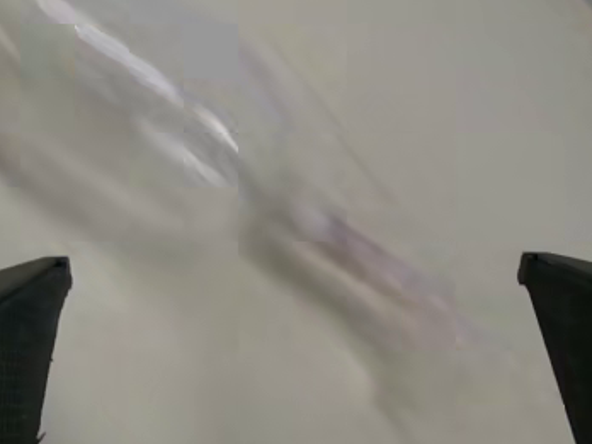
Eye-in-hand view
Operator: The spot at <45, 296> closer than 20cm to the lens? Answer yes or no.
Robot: Yes
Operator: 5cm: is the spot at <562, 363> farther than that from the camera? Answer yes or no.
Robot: Yes
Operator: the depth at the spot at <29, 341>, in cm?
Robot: 8.2cm
